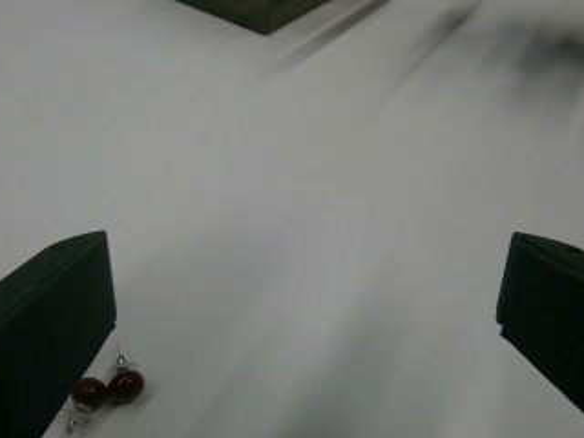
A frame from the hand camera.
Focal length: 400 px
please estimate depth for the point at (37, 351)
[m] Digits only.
0.062
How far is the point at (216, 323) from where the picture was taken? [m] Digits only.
0.158
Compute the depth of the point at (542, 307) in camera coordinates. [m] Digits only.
0.079
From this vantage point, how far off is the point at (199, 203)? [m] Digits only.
0.196
